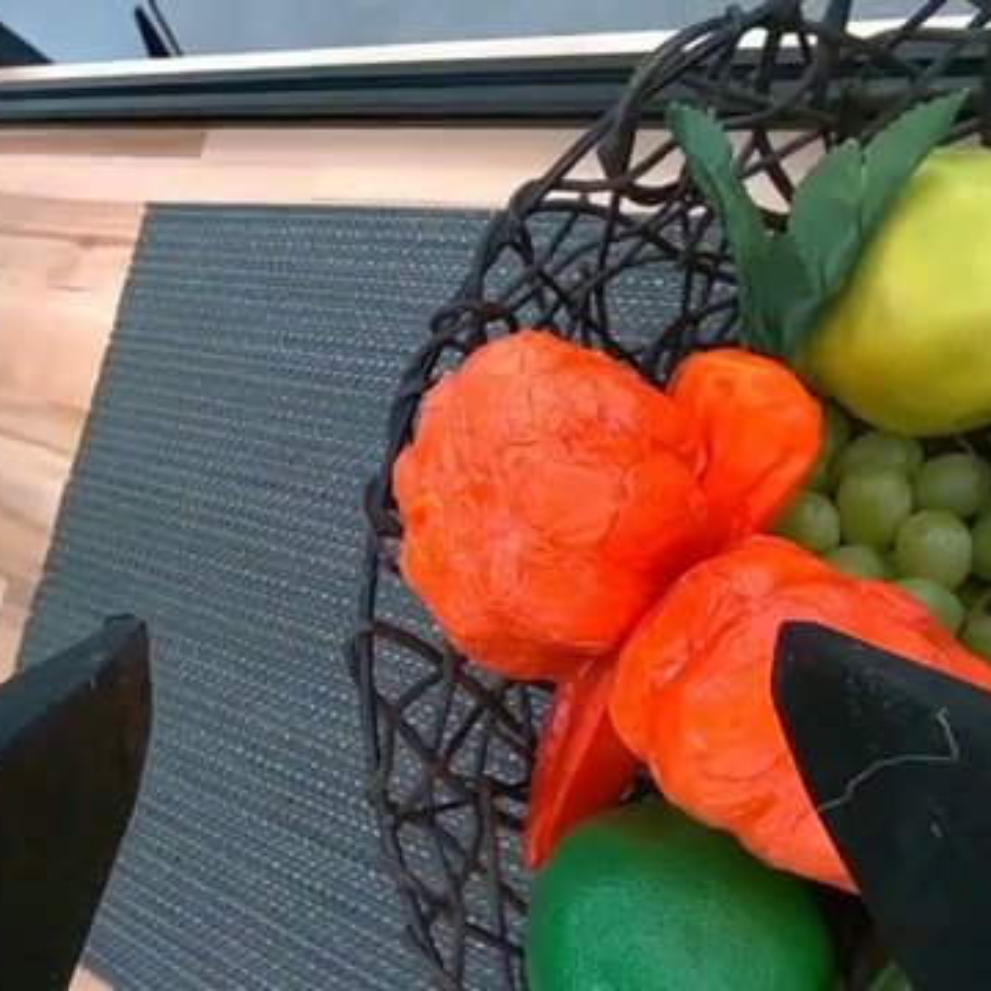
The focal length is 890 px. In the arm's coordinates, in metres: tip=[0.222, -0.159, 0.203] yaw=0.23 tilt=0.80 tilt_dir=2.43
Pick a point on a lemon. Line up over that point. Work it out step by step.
Lemon: pixel (964, 328)
Where the gripper would land: (662, 689)
Gap right in the picture ≈ 0.063 m
Gap up in the picture ≈ 0.081 m
Picture right, in the arm's axes = (cos(yaw), sin(yaw)) = (cos(0.23), sin(0.23)) = (0.974, 0.228)
Picture up, in the arm's axes = (-sin(yaw), cos(yaw)) = (-0.228, 0.974)
Move = gap right × picture right + gap up × picture up = 0.063 × (0.974, 0.228) + 0.081 × (-0.228, 0.974) = (0.043, 0.093) m
New position = tip + move = (0.222, -0.159) + (0.043, 0.093) = (0.265, -0.066) m
Length of the move = √(0.043² + 0.093²) = 0.102 m
Already lined up (within 0.02 m)? 0.102 ≥ 0.02, so no
